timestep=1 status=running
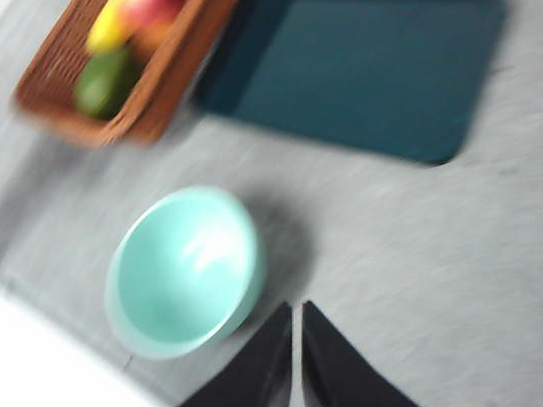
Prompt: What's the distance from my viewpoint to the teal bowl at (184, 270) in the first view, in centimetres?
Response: The distance between the lens and the teal bowl at (184, 270) in the first view is 38.4 cm.

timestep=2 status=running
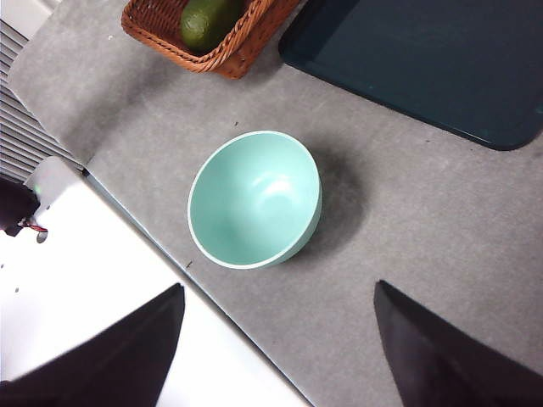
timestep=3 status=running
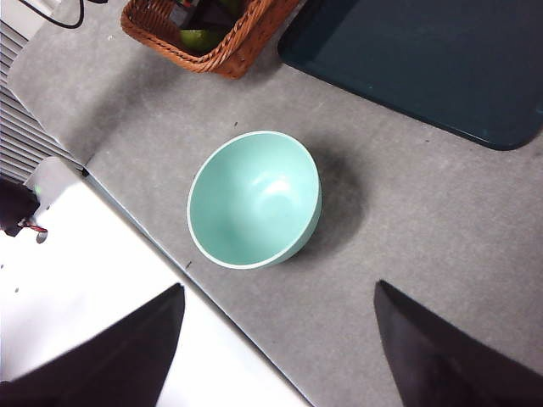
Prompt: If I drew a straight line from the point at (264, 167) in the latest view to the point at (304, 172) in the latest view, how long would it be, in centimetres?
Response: Taking depth into account, the point at (264, 167) in the latest view and the point at (304, 172) in the latest view are 4.6 cm apart.

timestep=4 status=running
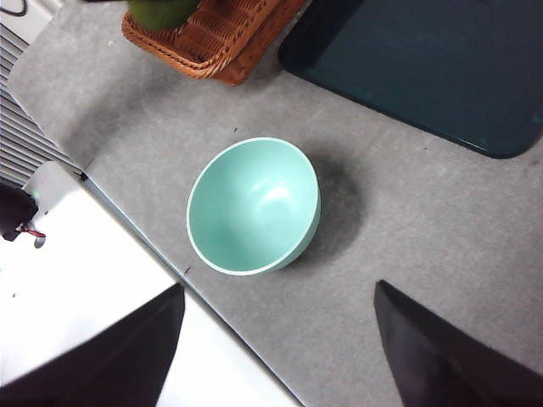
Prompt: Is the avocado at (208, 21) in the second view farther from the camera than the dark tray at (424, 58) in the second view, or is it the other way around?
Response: When the avocado at (208, 21) in the second view and the dark tray at (424, 58) in the second view are compared by camera distance, the farther is the avocado.

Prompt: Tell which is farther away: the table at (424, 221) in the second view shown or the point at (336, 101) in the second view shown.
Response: Of the table at (424, 221) in the second view shown and the point at (336, 101) in the second view shown, the more remote from the camera is the point at (336, 101) in the second view shown.

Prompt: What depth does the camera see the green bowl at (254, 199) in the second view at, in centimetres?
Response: The z-distance from the camera to the green bowl at (254, 199) in the second view is 36.6 cm.

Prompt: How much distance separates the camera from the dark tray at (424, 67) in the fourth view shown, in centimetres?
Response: The distance from the camera to the dark tray at (424, 67) in the fourth view shown is 35.1 cm.

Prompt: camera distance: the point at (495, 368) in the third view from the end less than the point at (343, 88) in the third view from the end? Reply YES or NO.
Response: YES

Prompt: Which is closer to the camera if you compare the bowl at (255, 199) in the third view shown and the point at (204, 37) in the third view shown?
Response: The bowl at (255, 199) in the third view shown and the point at (204, 37) in the third view shown differ in depth, and the closer of them is the bowl at (255, 199) in the third view shown.

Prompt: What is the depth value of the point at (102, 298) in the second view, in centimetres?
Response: The scene depth at the point at (102, 298) in the second view is 40.7 cm.

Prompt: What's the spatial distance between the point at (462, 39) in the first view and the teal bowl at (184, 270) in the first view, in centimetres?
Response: A string stretched from the point at (462, 39) in the first view to the teal bowl at (184, 270) in the first view would measure 29.1 cm.

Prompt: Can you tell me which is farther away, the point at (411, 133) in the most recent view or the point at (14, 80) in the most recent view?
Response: Of the point at (411, 133) in the most recent view and the point at (14, 80) in the most recent view, the more remote from the camera is the point at (14, 80) in the most recent view.

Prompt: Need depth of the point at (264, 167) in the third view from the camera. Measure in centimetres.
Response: The range from the camera to the point at (264, 167) in the third view is 35.7 cm.

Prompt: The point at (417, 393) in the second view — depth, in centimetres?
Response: From where the picture was taken, the point at (417, 393) in the second view is about 9.2 cm away.

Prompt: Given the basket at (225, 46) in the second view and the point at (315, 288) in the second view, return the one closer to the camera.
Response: Of the basket at (225, 46) in the second view and the point at (315, 288) in the second view, nearest the camera position is the point at (315, 288) in the second view.

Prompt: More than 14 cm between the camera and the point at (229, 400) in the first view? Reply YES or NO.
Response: NO

